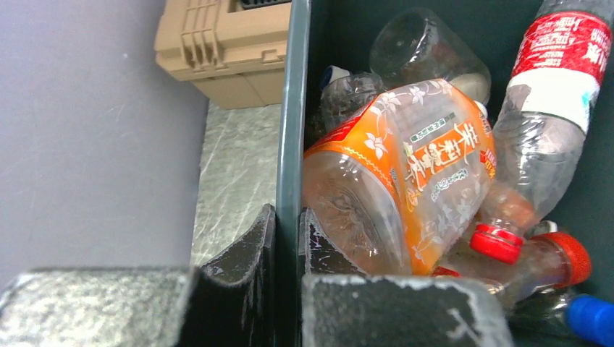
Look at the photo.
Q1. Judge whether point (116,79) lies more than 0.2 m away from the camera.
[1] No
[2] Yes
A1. 2

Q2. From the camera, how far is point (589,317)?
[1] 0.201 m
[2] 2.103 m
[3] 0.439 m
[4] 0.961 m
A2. 1

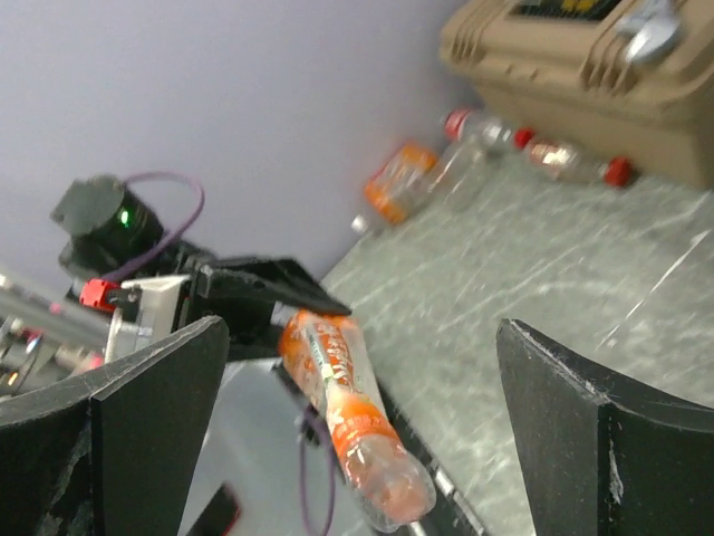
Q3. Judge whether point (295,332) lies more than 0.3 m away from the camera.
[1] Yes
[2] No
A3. 1

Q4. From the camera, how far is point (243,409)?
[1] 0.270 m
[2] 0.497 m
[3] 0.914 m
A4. 3

